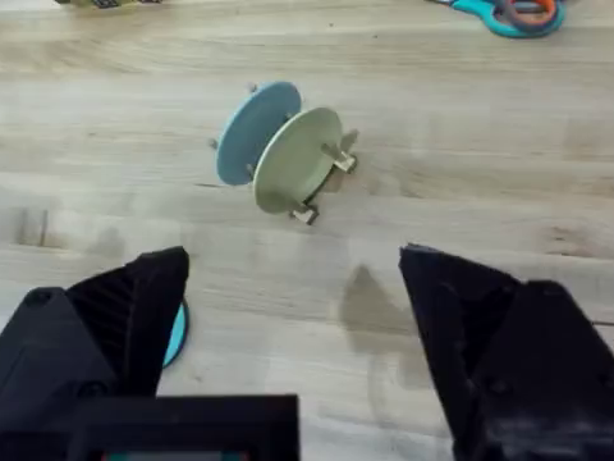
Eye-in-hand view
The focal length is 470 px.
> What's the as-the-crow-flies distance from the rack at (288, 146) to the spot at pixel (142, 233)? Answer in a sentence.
distance from the rack at (288, 146) to the spot at pixel (142, 233) is roughly 23.2 cm
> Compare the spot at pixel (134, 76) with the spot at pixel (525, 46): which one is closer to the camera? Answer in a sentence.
From the camera's viewpoint, the closer of the spot at pixel (134, 76) and the spot at pixel (525, 46) is the spot at pixel (525, 46).
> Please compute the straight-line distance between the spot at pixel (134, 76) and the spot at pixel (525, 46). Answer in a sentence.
The spot at pixel (134, 76) and the spot at pixel (525, 46) are 44.5 cm apart.
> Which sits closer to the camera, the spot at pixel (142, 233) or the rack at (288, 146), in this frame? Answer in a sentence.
Looking at the spot at pixel (142, 233) and the rack at (288, 146), the camera sits closer to the rack at (288, 146).
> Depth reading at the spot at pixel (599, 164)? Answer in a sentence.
The camera is separated from the spot at pixel (599, 164) by 44.6 cm.
